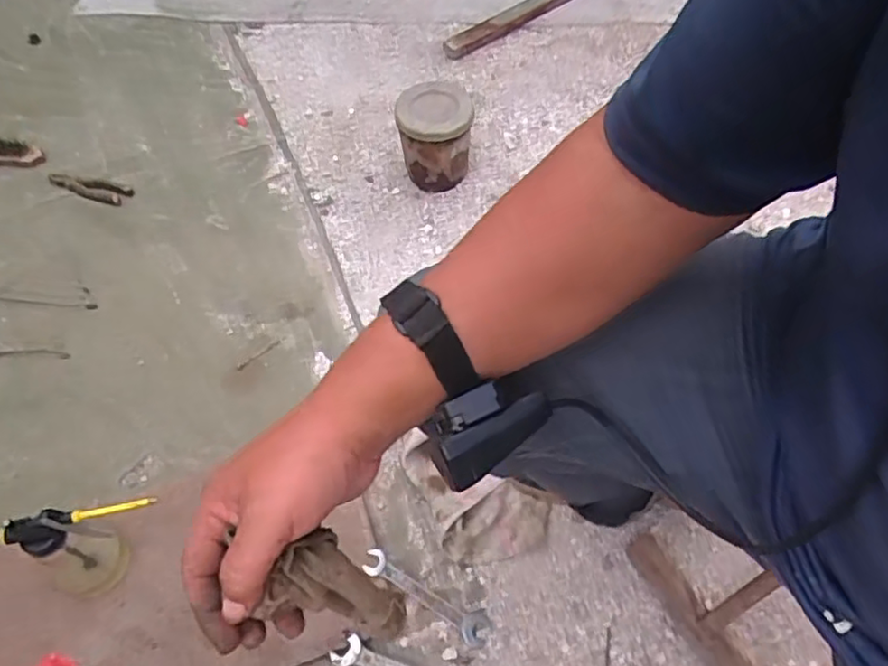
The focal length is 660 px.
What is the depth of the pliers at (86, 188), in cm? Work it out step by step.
Edge pixels: (48, 175), (132, 197)
Real size across the line of sight ≈ 15.2 cm
Apparent size = √((132 - 48)² + (197 - 175)²) = 87 px
Distance from the camera = focal length × real size / apparent size = 660 × 15.2 / 87 = 115.3 cm
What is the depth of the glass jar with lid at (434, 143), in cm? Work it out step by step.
Edge pixels: (434, 80), (434, 193)
Real size across the line of sight ≈ 18.9 cm
Apparent size = 193 - 80 = 113 px
Distance from the camera = focal length × real size / apparent size = 660 × 18.9 / 113 = 110.4 cm
